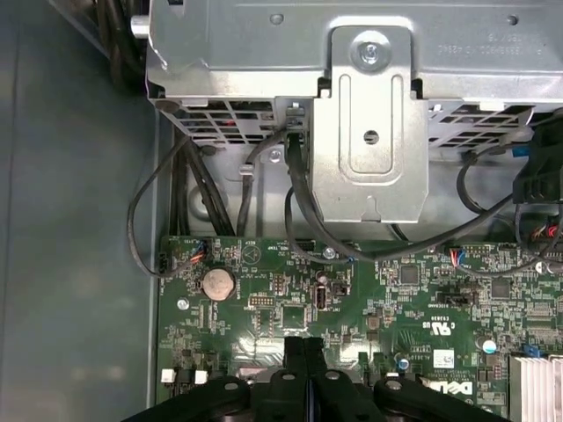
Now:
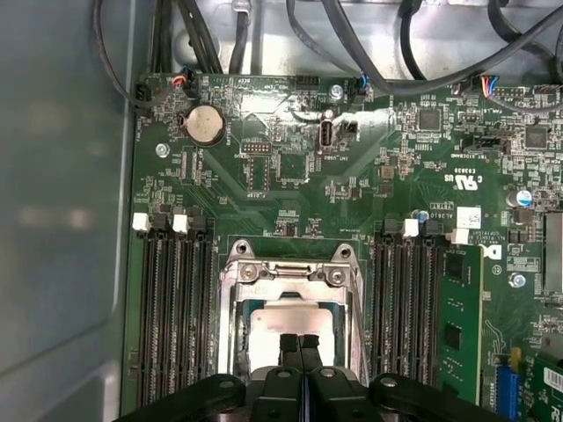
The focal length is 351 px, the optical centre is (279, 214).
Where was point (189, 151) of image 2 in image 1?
[205, 304]
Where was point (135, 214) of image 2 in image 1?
[163, 370]
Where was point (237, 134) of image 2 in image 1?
[245, 290]
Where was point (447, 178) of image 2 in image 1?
[425, 325]
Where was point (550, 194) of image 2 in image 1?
[513, 338]
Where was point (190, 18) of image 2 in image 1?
[203, 183]
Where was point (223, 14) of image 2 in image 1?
[229, 170]
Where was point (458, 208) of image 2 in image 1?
[434, 351]
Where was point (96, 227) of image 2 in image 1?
[132, 387]
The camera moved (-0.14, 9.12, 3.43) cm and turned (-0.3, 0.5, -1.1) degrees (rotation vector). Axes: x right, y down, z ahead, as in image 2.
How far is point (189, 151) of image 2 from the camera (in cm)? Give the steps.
Match in image 1: (205, 304)
Lens distortion: small
With the camera's turn undone = (205, 304) rotated by (0.3, -0.5, 1.1) degrees = (200, 301)
Disparity in y = 301 - 151 = 150 px
Pixels from centre = 301 - 214 = 87 px
Depth = (focal length · move down - pixels from centre · move ahead) / disparity = (351 · 9.12 - 87 · 3.43) / 150 = (3201.12 - 298.41) / 150 = 2902.71 / 150 = 19.4 cm
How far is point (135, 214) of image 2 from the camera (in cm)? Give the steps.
Match in image 1: (163, 370)
Lens distortion: small
With the camera's turn undone = (163, 370) rotated by (0.3, -0.5, 1.1) degrees = (157, 366)
Disparity in y = 366 - 214 = 152 px
Pixels from centre = 366 - 214 = 152 px
Depth = (focal length · move down - pixels from centre · move ahead) / disparity = (351 · 9.12 - 152 · 3.43) / 152 = (3201.12 - 521.36) / 152 = 2679.76 / 152 = 17.6 cm
